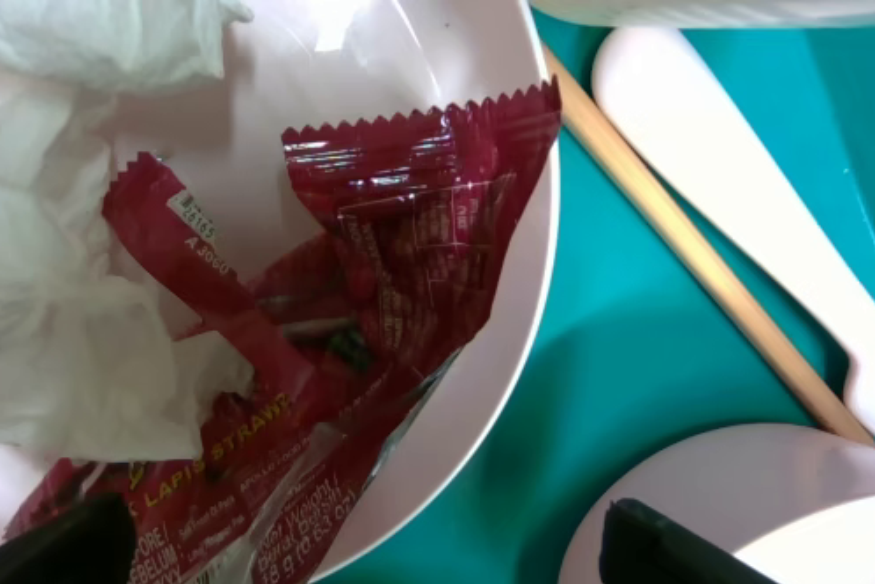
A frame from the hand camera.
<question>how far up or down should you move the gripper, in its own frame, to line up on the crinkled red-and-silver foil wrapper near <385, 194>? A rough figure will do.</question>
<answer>up: 5 centimeters</answer>
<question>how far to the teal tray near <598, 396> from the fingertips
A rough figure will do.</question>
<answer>8 centimeters</answer>
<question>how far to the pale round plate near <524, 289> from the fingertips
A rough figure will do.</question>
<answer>6 centimeters</answer>
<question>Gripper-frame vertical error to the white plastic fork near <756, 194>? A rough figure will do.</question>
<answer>up: 4 centimeters</answer>
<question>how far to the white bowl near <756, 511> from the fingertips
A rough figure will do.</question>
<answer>8 centimeters</answer>
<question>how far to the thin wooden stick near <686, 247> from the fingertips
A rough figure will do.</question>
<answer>10 centimeters</answer>
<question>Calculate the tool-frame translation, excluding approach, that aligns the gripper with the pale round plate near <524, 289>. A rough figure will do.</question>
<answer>right: 3 centimeters, up: 3 centimeters</answer>
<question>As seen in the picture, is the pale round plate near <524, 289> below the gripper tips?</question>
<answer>no</answer>
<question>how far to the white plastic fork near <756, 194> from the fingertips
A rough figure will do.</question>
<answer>11 centimeters</answer>
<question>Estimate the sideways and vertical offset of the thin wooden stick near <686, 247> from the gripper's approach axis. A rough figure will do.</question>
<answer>right: 8 centimeters, up: 3 centimeters</answer>
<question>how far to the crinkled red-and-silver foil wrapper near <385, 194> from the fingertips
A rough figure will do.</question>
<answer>5 centimeters</answer>
